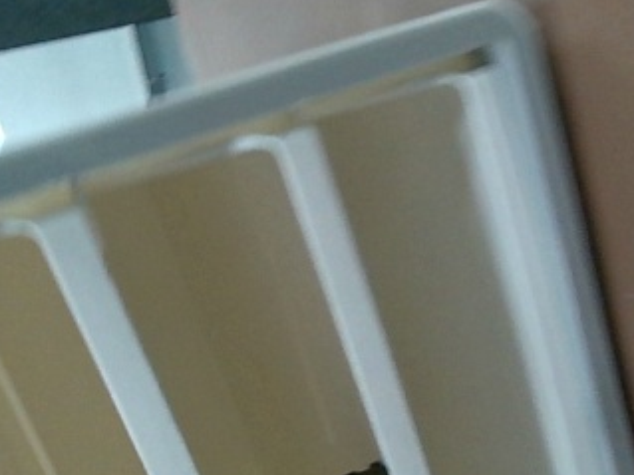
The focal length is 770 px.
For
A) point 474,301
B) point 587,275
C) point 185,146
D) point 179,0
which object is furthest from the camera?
point 179,0

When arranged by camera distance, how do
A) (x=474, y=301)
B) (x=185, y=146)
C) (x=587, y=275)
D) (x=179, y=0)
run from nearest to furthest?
(x=185, y=146) < (x=587, y=275) < (x=474, y=301) < (x=179, y=0)

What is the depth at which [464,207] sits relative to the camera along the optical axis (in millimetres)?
285

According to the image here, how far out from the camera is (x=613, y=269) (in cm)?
25.7

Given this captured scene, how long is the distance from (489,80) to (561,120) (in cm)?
3.2

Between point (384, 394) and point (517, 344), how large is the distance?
71 millimetres

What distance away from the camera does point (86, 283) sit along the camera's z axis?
8.25 inches

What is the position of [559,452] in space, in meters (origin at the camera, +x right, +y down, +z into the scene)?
(0.094, 0.083, 0.284)

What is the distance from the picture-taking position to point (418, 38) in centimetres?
23.1

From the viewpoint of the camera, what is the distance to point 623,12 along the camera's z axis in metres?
0.218

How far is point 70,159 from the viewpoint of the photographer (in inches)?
7.92

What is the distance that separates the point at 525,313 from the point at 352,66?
109mm

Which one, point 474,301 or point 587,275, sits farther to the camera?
point 474,301

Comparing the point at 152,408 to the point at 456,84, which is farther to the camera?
the point at 456,84

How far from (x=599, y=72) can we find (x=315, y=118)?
0.091 metres

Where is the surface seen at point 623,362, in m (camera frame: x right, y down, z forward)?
(0.112, 0.046, 0.268)

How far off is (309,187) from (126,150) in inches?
2.05

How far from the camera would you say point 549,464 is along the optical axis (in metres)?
0.295

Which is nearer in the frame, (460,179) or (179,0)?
(460,179)

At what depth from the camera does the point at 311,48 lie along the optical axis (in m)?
0.437

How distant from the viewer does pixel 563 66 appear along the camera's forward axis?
250 millimetres

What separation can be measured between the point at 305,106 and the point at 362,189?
88mm

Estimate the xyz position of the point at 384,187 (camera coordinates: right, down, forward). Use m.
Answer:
(0.027, -0.019, 0.303)
